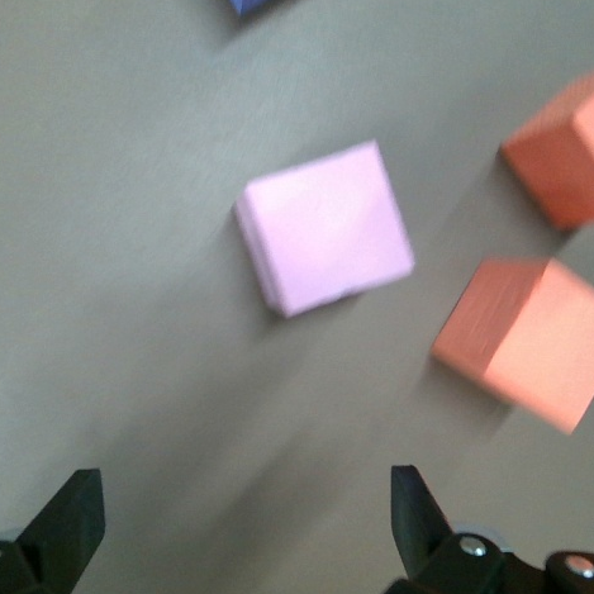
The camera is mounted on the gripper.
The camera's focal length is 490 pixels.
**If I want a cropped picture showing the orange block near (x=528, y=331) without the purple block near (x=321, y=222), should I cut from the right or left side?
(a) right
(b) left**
(b) left

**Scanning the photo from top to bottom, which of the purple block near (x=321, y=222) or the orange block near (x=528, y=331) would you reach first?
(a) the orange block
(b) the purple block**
(b) the purple block

